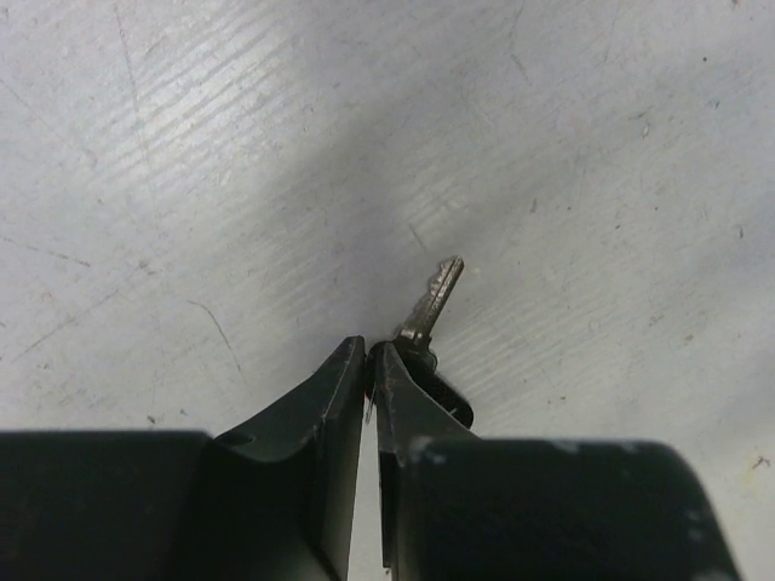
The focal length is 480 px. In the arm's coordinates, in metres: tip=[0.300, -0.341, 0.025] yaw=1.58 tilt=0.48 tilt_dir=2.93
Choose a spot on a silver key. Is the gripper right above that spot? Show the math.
Silver key: pixel (415, 329)
Where the gripper would land: (368, 345)
Error right in the picture ≈ 0.016 m
Error up in the picture ≈ 0.003 m
Picture right, in the arm's axes = (cos(yaw), sin(yaw)) = (cos(1.58), sin(1.58)) = (-0.009, 1.000)
Picture up, in the arm's axes = (-sin(yaw), cos(yaw)) = (-1.000, -0.009)
Move = error right * picture right + error up * picture up = 0.016 * (-0.009, 1.000) + 0.003 * (-1.000, -0.009) = (-0.003, 0.016) m
Target = tip + move = (0.300, -0.341) + (-0.003, 0.016) = (0.297, -0.325) m
Distance to move = sqrt((-0.003)^2 + 0.016^2) = 0.016 m
Lined up (within 0.02 m)? 0.016 < 0.02, so yes
